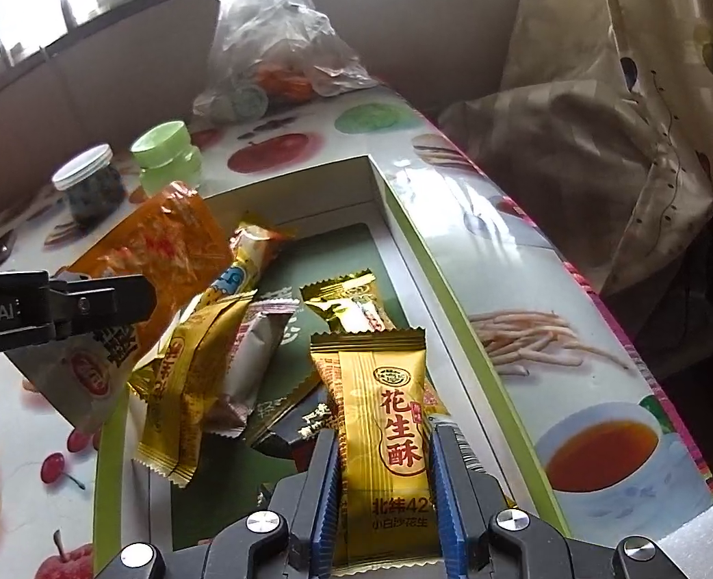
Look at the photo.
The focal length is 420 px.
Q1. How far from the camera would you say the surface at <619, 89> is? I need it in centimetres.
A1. It's about 44.6 centimetres away.

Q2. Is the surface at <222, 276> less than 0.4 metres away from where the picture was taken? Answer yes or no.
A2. yes

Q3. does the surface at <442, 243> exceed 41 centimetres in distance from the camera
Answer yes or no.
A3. no

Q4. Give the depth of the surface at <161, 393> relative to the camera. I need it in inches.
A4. I'd say 5.9 inches.

